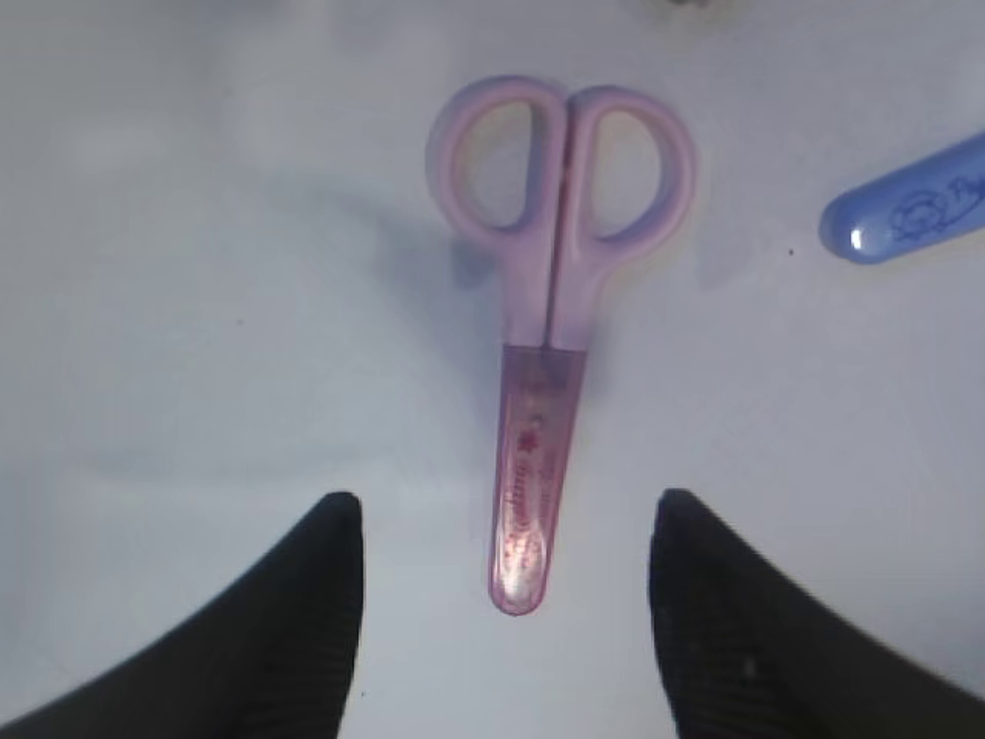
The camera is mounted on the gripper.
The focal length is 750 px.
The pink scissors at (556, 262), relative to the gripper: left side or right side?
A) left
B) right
B)
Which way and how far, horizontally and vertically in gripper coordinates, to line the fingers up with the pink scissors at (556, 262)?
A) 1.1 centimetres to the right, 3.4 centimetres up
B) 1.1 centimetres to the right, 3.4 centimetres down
A)
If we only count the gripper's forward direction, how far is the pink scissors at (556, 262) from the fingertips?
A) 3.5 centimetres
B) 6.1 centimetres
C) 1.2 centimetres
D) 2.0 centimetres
B)
